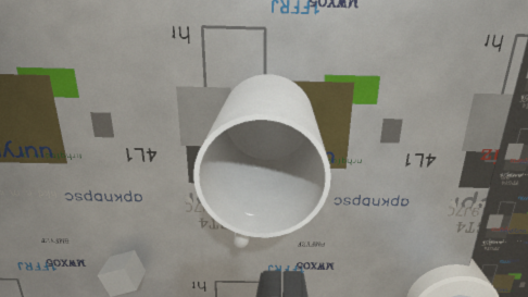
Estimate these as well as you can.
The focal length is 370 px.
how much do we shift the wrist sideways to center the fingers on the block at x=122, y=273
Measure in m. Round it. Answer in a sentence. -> Seen from the wrist camera, the block at x=122, y=273 is offset from the fingertips by 0.15 m left.
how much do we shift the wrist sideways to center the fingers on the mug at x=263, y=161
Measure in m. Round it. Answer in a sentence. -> Seen from the wrist camera, the mug at x=263, y=161 is offset from the fingertips by 0.02 m left.
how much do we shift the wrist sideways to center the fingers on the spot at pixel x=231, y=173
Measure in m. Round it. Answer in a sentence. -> Seen from the wrist camera, the spot at pixel x=231, y=173 is offset from the fingertips by 0.04 m left.
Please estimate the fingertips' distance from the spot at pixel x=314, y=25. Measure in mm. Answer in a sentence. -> Measured from the fingertips, the spot at pixel x=314, y=25 is 201 mm away.
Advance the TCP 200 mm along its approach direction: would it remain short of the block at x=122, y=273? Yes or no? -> no
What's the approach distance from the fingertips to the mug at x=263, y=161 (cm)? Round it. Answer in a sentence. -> Looking down the gripper's axis, the fingertips are behind the mug at x=263, y=161 by 16 cm.
